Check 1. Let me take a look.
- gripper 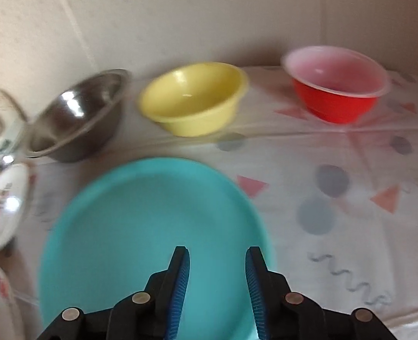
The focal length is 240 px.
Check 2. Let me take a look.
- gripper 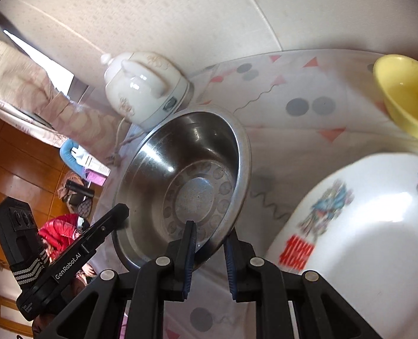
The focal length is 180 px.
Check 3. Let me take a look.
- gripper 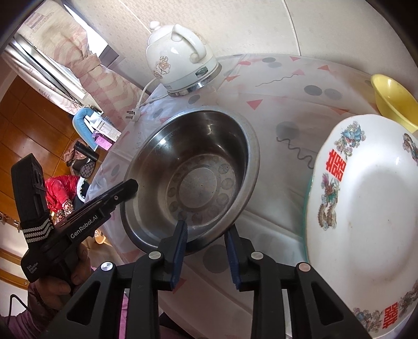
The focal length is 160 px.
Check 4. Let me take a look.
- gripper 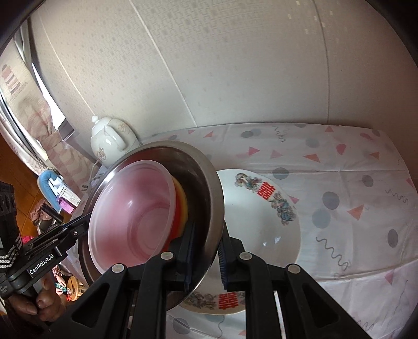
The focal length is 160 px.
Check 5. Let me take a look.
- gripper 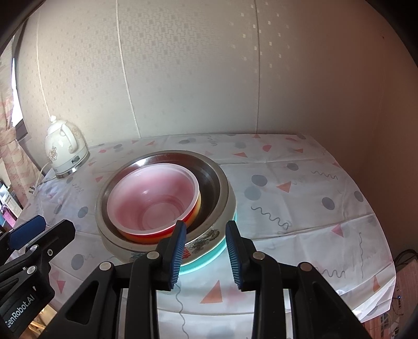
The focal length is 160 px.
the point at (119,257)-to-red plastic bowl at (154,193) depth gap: 9.3 centimetres.
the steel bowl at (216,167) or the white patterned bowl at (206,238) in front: The white patterned bowl.
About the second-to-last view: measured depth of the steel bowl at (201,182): 13.0 centimetres.
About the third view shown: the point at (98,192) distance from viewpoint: 33.5 centimetres.
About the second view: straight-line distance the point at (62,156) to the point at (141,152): 156.1 centimetres.
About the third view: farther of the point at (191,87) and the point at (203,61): The point at (191,87).
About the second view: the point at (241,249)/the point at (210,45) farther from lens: The point at (210,45).
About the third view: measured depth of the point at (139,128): 36.2 centimetres.
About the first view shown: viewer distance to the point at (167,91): 27.5 centimetres.
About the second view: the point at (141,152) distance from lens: 20.2 centimetres.
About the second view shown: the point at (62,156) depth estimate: 120.5 centimetres.
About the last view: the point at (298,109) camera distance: 44.3 centimetres.
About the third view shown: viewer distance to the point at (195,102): 29.1 centimetres.
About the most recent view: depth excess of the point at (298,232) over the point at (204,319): 7.4 centimetres.
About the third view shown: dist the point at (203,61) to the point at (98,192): 38.9 centimetres.
